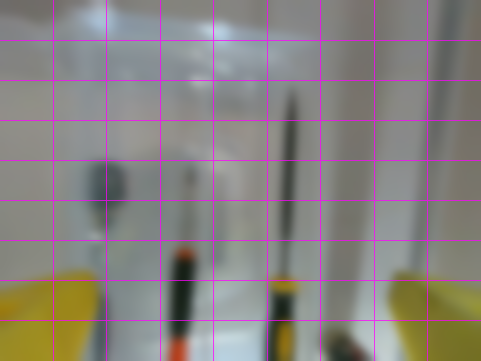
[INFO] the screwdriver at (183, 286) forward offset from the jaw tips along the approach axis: 0.045 metres.
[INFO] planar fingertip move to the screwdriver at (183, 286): Left: 0.032 metres; down: 0.048 metres.
